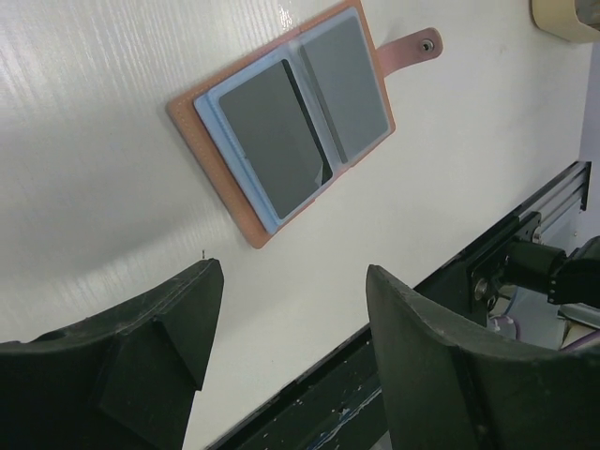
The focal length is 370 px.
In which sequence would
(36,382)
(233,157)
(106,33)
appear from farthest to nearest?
1. (233,157)
2. (106,33)
3. (36,382)

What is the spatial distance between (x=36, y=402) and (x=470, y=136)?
16.30 inches

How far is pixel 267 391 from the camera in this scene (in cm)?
28.1

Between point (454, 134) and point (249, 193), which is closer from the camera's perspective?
point (249, 193)

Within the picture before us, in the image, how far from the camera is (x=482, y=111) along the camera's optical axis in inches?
15.31

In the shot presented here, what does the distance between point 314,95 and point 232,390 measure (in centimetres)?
21.1

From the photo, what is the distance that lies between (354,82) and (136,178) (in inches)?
6.33

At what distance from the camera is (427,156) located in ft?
1.133

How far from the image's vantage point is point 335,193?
11.04 inches

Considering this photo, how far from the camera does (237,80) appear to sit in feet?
0.677

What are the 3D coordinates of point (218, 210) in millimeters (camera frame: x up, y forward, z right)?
(11, 223, -52)

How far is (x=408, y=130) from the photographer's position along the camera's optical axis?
12.56 inches

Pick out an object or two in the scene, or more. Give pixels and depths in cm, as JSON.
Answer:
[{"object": "wallet", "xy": [235, 202], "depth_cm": 22.5}]

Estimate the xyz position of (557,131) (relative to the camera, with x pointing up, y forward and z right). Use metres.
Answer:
(0.142, 0.532, 0.371)

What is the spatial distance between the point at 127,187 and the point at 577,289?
1.538ft

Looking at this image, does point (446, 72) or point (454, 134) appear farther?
point (454, 134)

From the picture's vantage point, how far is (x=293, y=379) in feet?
0.974

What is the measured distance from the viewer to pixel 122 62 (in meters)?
0.174
